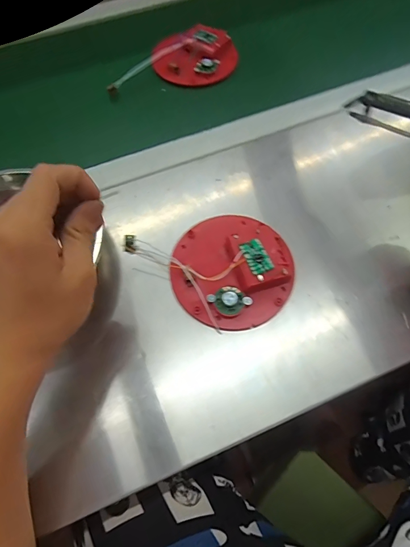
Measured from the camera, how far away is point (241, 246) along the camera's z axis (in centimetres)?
33.6

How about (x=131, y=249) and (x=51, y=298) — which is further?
(x=131, y=249)

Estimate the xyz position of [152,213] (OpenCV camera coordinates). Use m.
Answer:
(-0.058, -0.067, 0.386)

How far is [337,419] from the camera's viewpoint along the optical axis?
883 mm

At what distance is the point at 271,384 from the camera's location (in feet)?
1.001

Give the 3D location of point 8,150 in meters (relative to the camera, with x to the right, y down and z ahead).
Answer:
(-0.312, -0.195, 0.550)

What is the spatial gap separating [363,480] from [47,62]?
91.8 cm

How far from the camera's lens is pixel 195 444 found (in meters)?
0.283

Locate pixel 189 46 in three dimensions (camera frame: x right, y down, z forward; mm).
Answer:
(-22, -329, 503)

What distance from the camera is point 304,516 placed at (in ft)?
1.595

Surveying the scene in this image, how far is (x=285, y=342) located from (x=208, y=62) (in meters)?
0.406

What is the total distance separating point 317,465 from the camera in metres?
0.517

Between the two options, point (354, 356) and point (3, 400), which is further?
point (354, 356)

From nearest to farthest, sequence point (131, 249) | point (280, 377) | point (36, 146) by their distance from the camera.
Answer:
point (280, 377) → point (131, 249) → point (36, 146)

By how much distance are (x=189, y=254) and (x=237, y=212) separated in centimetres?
7.4

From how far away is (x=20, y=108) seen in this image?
0.551 m

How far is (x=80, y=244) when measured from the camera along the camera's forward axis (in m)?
0.238

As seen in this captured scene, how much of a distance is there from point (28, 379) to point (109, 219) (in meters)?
0.205

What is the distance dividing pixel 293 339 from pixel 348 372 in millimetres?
56

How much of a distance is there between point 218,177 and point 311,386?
250 mm

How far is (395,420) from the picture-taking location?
57.9cm

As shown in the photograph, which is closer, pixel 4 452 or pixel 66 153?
pixel 4 452

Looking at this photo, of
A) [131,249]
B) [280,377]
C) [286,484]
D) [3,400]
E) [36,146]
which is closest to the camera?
[3,400]
